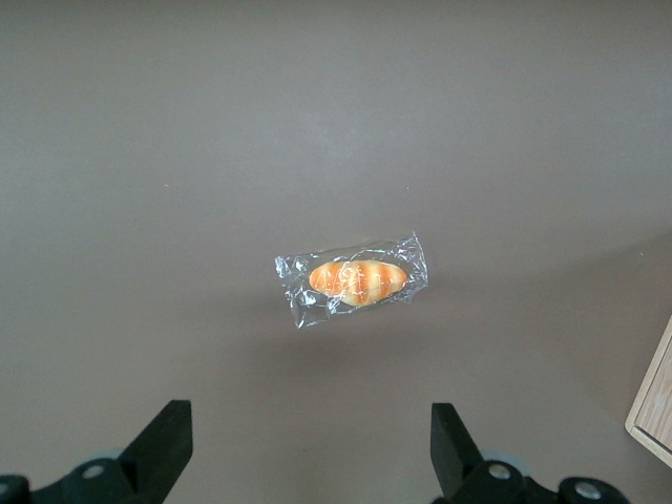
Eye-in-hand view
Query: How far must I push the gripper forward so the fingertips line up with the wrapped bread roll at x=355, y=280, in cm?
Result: 37.3
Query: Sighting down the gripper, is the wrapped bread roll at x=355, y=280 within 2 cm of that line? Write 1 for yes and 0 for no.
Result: 0
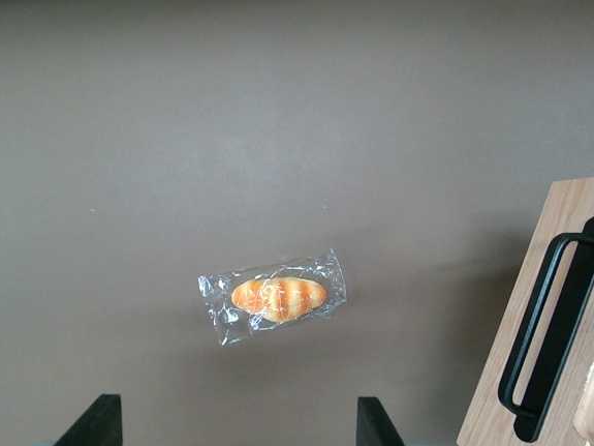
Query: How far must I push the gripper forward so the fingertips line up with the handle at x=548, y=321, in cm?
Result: 17.8
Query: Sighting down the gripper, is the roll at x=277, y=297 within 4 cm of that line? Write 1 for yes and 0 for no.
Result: 0
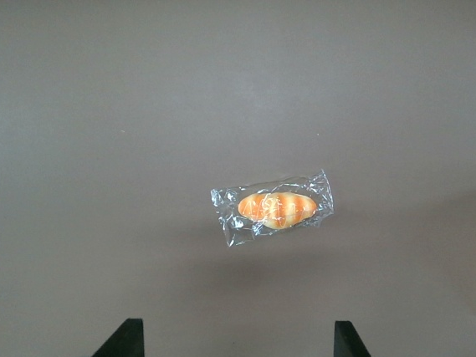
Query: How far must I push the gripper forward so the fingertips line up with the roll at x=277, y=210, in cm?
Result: 37.2
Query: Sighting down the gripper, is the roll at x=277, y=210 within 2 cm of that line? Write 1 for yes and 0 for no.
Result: 0
